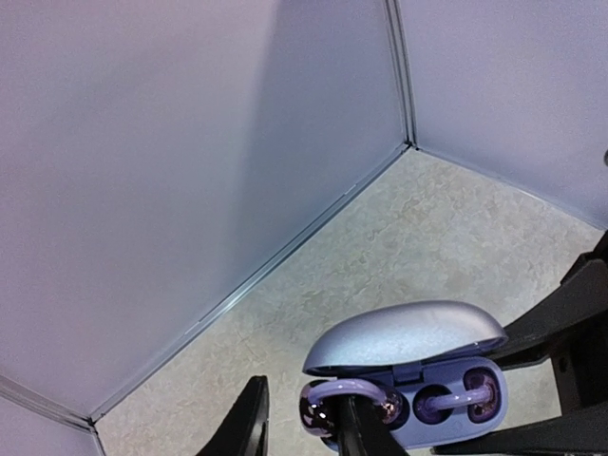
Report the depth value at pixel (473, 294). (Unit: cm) Pixel (473, 294) sits about 54.1 centimeters away.
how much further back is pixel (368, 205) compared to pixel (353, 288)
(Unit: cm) My estimate is 14.4 centimeters.
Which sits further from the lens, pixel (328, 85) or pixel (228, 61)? It would be pixel (328, 85).
